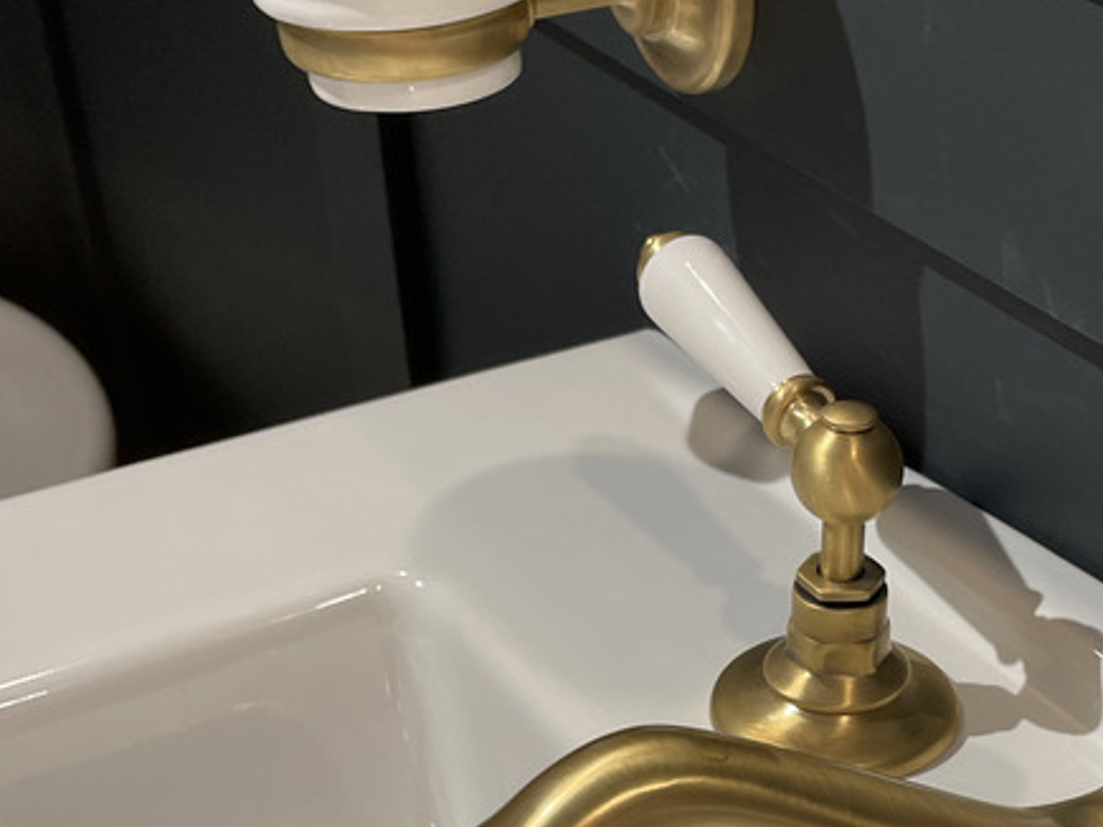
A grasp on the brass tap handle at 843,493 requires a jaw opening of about 5.2 cm.
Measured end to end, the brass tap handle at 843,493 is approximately 11.2 cm.
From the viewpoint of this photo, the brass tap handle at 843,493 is 53.8 cm away.
